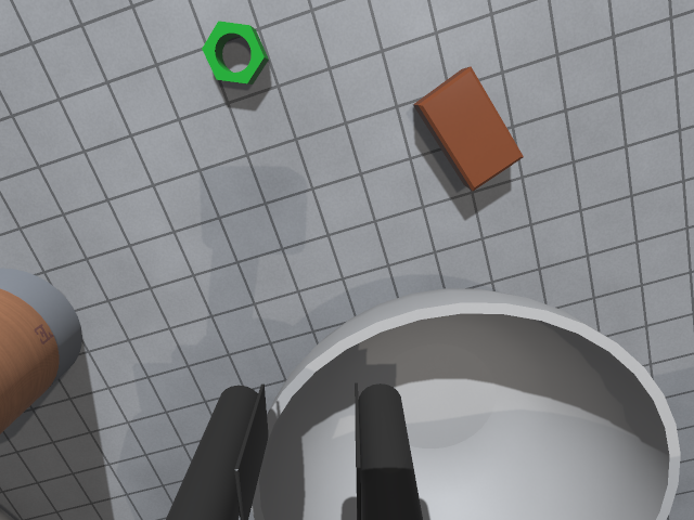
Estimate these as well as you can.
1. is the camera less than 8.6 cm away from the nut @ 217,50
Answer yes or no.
no
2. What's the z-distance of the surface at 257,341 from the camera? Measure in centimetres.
17.7 cm
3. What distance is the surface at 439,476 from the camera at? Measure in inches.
7.4 in
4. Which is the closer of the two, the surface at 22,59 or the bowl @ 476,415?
the surface at 22,59
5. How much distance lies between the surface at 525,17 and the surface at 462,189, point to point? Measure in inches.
2.1 in
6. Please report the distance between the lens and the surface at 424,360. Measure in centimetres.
17.4 cm
